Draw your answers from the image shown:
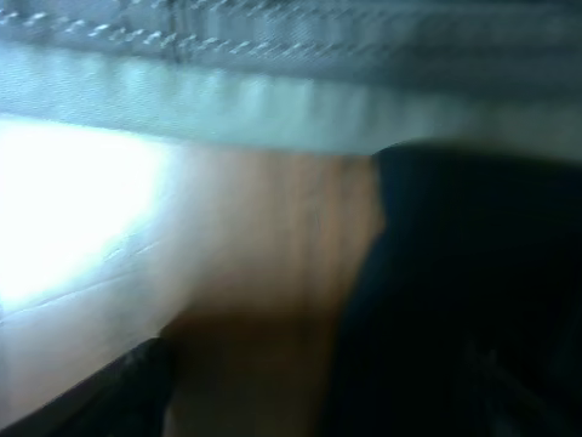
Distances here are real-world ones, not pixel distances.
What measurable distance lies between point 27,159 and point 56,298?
3.2 cm

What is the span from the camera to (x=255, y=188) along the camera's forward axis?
0.301 feet

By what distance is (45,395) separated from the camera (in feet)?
0.323

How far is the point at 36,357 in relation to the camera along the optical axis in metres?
0.097

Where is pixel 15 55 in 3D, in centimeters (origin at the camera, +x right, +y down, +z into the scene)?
(-5.3, -3.2, 7.9)

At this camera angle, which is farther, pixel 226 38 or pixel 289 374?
pixel 289 374

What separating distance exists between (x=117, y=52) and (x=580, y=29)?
3.70 inches

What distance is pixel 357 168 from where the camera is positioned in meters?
0.092

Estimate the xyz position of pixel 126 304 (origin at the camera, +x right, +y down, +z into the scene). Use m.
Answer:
(-0.039, 0.020, 0.095)

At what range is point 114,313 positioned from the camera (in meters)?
0.096

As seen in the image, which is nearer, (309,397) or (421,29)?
(421,29)

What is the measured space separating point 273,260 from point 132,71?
0.165 ft

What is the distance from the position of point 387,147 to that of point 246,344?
59 mm

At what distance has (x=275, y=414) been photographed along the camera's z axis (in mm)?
103

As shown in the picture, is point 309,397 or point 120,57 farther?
point 309,397

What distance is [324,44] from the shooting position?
0.259 feet

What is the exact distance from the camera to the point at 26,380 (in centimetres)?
9.8

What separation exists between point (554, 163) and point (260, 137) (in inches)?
2.73

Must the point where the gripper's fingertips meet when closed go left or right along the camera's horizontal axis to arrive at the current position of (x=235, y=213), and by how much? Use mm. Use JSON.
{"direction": "left", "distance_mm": 18}

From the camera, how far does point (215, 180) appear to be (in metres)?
0.091

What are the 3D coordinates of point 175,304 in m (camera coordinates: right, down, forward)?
(-0.027, 0.020, 0.096)

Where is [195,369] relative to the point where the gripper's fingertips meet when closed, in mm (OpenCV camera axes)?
(-29, 4, 4)

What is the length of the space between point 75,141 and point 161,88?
23 mm

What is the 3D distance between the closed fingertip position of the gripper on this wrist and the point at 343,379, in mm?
11
